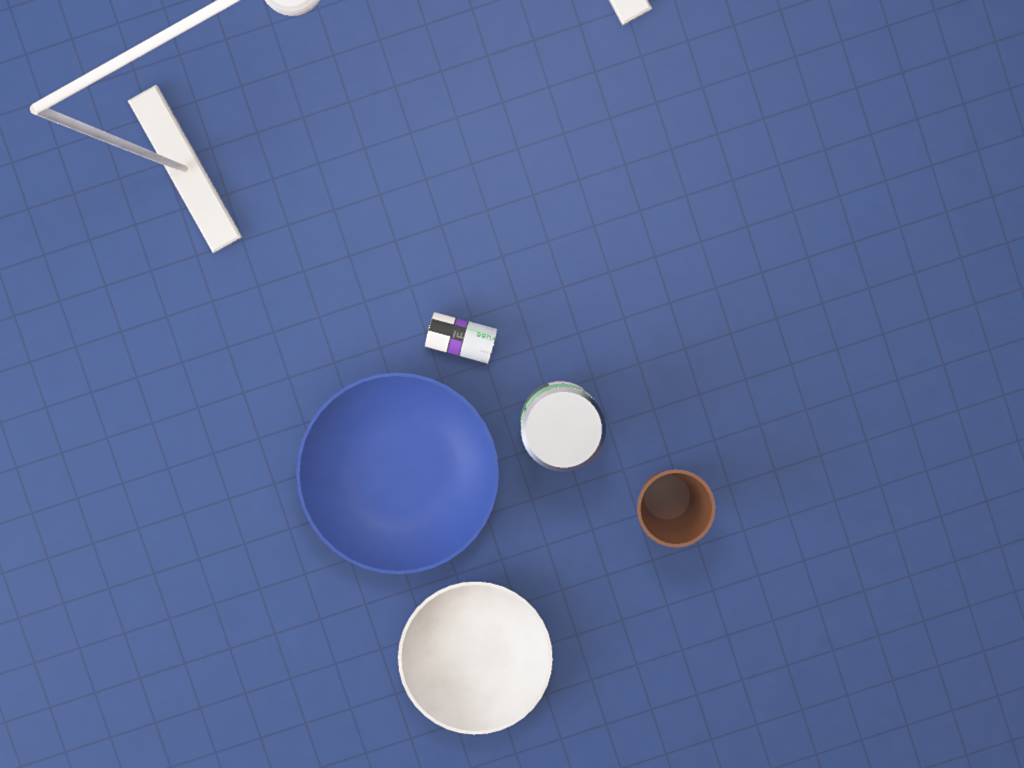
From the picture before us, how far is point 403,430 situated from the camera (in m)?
1.44

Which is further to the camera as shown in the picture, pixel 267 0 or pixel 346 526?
pixel 346 526

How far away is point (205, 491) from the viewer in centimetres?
145.1

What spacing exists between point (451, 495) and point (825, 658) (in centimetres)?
38.7

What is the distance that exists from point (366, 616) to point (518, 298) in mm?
334

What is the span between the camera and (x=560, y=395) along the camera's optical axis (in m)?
1.33

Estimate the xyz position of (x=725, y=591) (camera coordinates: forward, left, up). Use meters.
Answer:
(1.455, -0.202, -0.196)

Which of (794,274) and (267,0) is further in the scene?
(794,274)

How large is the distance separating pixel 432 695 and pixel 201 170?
53.5cm

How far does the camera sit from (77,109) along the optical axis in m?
1.43

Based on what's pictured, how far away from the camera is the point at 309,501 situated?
1.42 meters

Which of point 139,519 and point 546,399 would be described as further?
point 139,519

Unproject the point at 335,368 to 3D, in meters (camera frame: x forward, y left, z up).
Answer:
(1.444, 0.166, 0.015)

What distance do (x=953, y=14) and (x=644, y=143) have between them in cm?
31.0

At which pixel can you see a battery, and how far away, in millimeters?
[460, 337], 1410 millimeters

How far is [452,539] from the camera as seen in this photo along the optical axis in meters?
1.43

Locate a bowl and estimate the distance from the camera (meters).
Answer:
(397, 473), 1.446 meters

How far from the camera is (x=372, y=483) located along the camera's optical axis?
144.6 cm

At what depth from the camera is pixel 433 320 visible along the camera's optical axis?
1.41 metres
